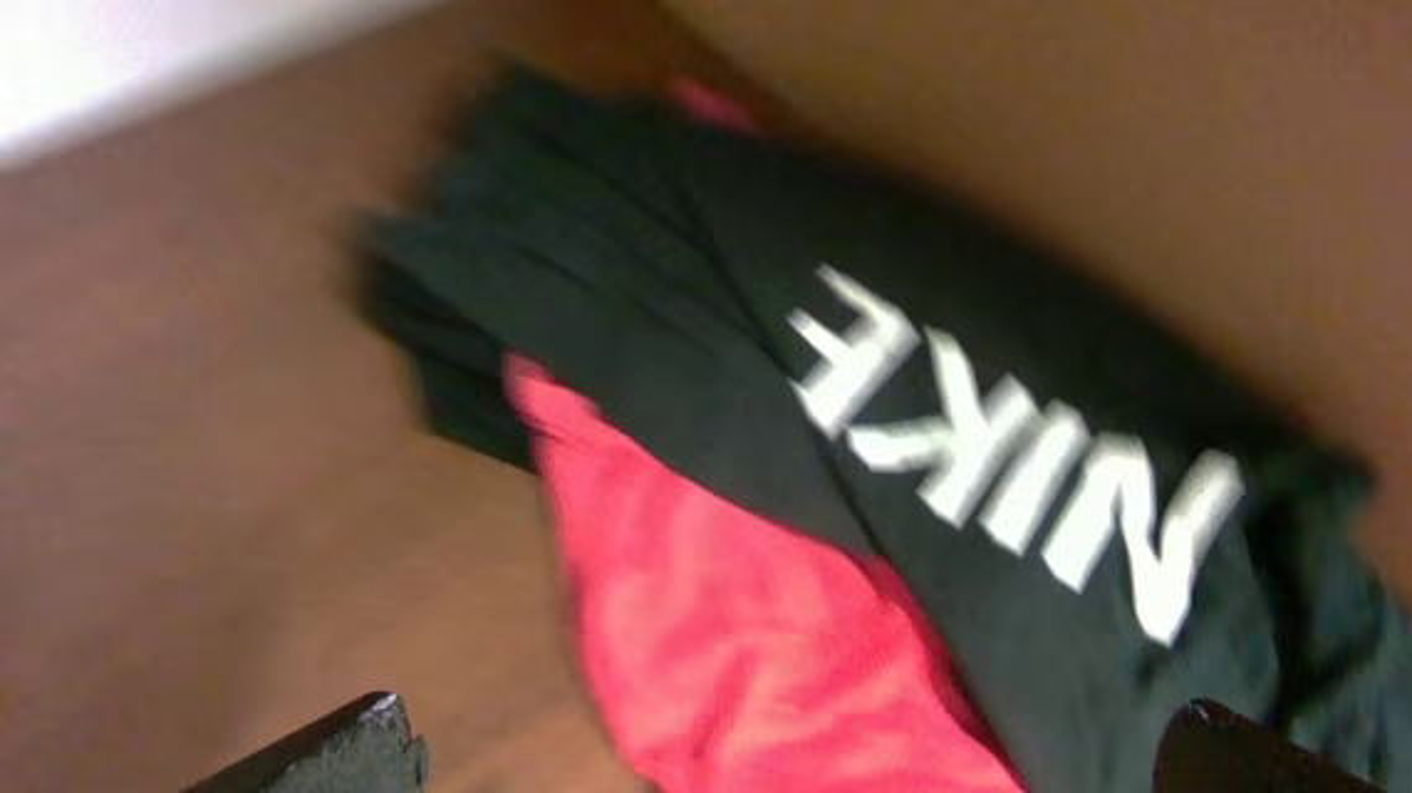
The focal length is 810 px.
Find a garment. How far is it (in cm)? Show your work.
Position in the image: (888, 380)
Edges: (486, 99), (1365, 777)
Span in the image = sqrt((1365 - 486)**2 + (777 - 99)**2) = 1110 px
True span ~ 51.0 cm
Depth = focal length * true span / span in the image = 810 * 51.0 / 1110 = 37.2 cm
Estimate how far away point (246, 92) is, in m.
0.460
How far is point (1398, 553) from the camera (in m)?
0.408
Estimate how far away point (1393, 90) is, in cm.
28.6
